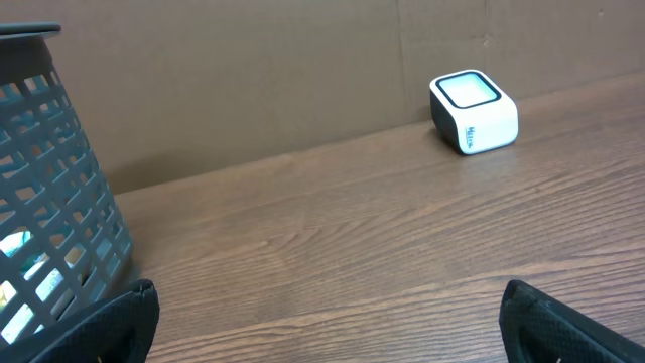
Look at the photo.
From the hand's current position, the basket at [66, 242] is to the left.
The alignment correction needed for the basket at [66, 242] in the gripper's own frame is 22.7 centimeters to the left and 10.1 centimeters down.
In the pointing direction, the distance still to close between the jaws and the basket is 16.2 centimeters.
